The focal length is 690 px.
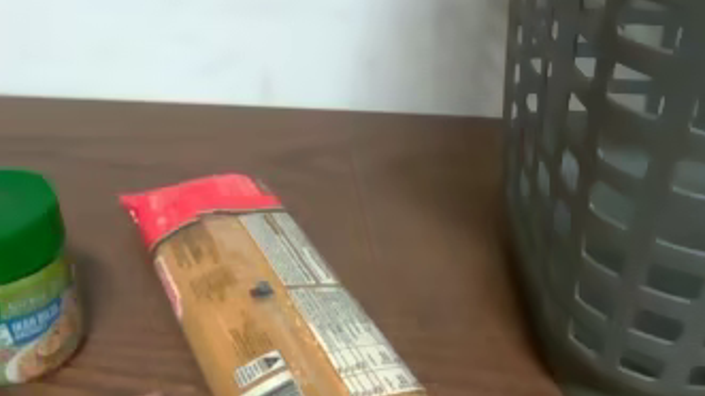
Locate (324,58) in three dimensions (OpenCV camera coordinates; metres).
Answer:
(-0.024, -0.119, 0.604)

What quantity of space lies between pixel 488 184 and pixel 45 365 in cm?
32.5

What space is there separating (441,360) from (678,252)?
13.8 centimetres

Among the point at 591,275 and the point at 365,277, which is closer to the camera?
the point at 591,275

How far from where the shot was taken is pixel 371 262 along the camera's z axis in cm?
42.1

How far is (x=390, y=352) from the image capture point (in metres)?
0.316

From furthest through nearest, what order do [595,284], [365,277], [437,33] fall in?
[437,33]
[365,277]
[595,284]

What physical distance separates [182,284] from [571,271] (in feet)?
0.633

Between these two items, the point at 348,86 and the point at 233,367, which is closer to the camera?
the point at 233,367

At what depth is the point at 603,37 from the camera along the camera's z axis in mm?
241

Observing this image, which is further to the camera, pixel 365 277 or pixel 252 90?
pixel 252 90

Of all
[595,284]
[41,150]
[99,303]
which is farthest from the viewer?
[41,150]

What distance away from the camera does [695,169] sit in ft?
0.805

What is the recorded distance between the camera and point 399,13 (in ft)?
1.918

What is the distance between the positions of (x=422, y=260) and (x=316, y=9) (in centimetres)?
26.1

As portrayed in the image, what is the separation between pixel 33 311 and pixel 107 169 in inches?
8.58

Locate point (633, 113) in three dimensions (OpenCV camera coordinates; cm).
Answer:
(9.8, -2.9, 24.1)

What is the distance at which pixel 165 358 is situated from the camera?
340 mm

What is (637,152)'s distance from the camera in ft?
0.850

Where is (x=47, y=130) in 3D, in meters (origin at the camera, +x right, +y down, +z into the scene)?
(-0.246, -0.054, 0.561)

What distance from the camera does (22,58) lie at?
60.6cm

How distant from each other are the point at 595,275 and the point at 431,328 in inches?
4.27

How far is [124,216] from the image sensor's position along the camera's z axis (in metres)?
0.454
